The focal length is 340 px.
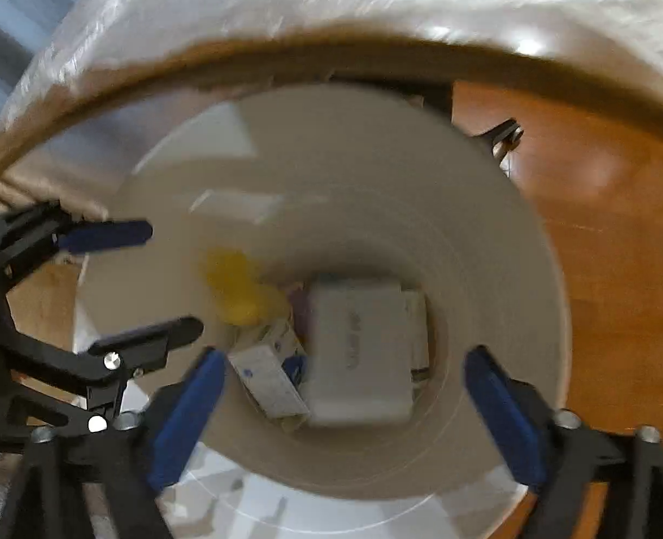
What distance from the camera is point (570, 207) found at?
27.65 inches

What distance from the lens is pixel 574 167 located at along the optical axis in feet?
2.35

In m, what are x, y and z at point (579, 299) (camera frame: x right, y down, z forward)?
(0.597, 0.075, 0.648)

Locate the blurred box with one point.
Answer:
(361, 351)

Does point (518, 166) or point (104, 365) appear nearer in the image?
point (104, 365)

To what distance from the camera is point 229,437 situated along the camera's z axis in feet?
0.74

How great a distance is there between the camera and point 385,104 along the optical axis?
5.24 inches

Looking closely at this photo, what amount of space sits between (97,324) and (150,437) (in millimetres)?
162

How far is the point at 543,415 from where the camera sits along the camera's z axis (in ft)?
0.23

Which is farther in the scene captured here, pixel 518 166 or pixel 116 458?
pixel 518 166

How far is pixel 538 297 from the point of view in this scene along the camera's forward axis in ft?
0.39

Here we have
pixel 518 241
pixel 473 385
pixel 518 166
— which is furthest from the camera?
pixel 518 166

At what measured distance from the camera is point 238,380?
283mm

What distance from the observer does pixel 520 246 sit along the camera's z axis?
124 mm

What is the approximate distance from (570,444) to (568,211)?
0.88 metres

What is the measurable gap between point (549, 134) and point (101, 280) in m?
1.04

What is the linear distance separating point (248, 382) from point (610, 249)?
0.89 meters

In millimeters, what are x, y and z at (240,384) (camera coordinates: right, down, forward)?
(-83, 104, 283)
